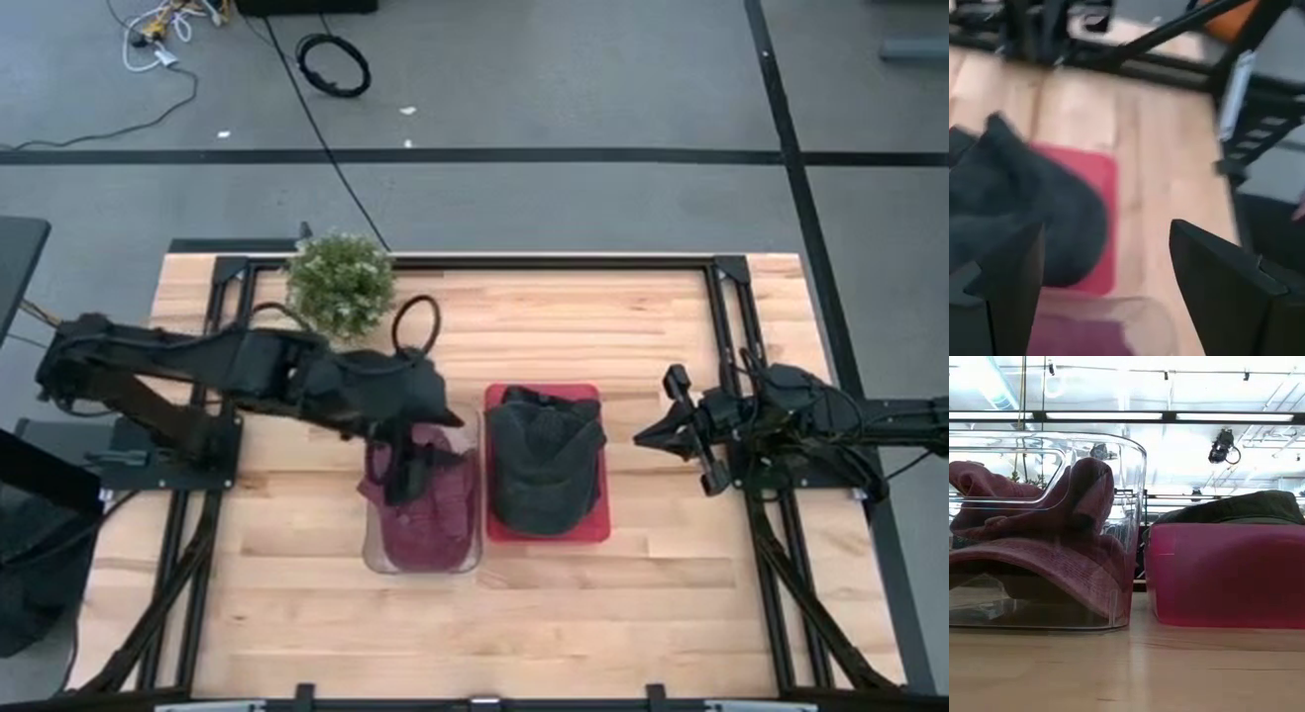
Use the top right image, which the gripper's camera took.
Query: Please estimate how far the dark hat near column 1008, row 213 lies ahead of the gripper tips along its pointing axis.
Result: 8.3 inches
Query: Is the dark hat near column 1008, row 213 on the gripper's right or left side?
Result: left
